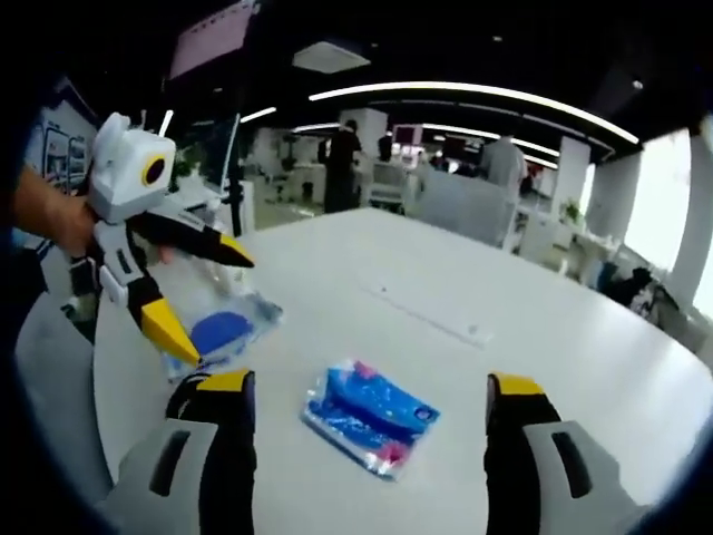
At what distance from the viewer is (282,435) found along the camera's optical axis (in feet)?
0.664

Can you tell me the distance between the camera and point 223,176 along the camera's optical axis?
0.551 metres

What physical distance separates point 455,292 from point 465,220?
0.742 m

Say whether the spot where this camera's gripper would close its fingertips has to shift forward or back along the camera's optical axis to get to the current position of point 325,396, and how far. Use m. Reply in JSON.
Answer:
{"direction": "forward", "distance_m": 0.112}

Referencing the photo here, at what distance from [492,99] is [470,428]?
528.9 cm

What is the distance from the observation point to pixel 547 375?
0.289m

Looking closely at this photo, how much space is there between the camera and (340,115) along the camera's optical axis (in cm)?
464.0

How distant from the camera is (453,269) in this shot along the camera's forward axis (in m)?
0.621

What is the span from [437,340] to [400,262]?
11.51 inches

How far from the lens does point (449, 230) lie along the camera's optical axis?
116.4 cm

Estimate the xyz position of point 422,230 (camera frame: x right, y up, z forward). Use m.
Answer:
(0.221, 0.166, 0.918)

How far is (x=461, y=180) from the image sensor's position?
3.620 ft

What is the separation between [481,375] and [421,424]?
14.9cm

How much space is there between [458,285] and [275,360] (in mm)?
435

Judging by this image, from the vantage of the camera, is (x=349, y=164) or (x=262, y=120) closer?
(x=349, y=164)

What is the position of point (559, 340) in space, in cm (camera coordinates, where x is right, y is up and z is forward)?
(41.2, -14.8, 36.7)

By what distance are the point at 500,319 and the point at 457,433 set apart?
0.285m

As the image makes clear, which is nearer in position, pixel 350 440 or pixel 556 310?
pixel 350 440

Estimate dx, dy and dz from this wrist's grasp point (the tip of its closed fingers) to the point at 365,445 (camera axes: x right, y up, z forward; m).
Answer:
(-0.013, -0.126, 0.071)

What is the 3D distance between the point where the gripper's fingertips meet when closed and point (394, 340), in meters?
0.245

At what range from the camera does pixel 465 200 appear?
1105 millimetres

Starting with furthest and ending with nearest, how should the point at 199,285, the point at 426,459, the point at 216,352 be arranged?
the point at 199,285 > the point at 216,352 > the point at 426,459

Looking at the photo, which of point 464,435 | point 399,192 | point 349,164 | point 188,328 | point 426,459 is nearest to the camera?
point 426,459

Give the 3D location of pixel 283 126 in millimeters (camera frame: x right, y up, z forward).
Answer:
(-1936, 3347, 4460)

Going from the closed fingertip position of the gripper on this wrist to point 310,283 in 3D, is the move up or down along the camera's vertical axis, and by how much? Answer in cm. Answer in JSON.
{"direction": "up", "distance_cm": 3.0}

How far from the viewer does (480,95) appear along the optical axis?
3289 millimetres

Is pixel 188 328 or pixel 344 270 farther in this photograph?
pixel 344 270
